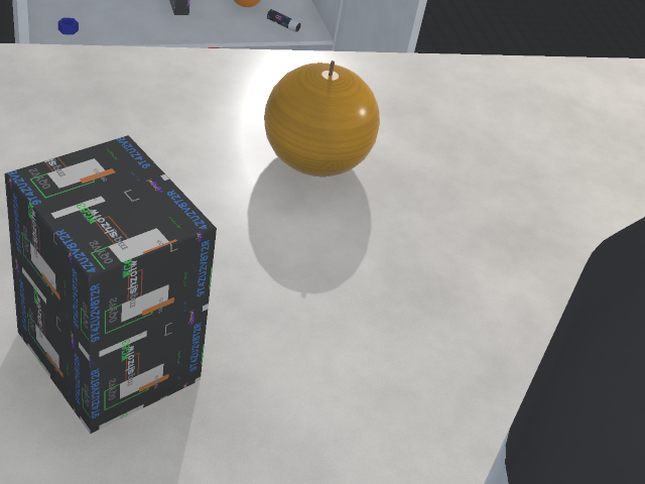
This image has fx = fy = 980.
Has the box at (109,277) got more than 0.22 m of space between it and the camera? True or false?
True
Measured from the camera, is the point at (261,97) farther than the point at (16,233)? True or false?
True
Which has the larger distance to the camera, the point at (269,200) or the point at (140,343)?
The point at (269,200)
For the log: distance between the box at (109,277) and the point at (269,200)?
0.229 m
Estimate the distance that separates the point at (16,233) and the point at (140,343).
0.079 m
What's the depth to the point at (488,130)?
0.740 m
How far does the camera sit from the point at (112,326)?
0.446 m
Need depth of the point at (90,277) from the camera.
0.416 m
